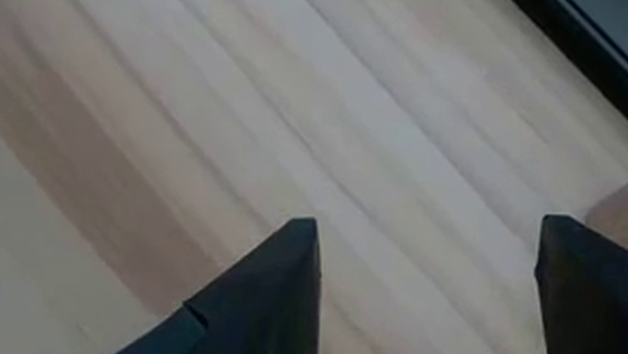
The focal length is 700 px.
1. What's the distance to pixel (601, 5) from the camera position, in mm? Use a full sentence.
Measured from the camera, pixel (601, 5) is 2187 mm away.
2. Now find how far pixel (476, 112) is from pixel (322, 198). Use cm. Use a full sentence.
The actual distance between pixel (322, 198) and pixel (476, 112) is close to 10.3 cm.
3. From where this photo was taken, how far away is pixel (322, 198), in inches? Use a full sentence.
Pixel (322, 198) appears at a camera distance of 10.1 in.
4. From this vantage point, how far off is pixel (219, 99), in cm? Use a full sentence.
The estimated depth of pixel (219, 99) from the camera is 26.0 cm.
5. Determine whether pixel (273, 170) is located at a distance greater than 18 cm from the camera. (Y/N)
Y.
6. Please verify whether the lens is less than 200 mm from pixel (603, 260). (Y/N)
Y.
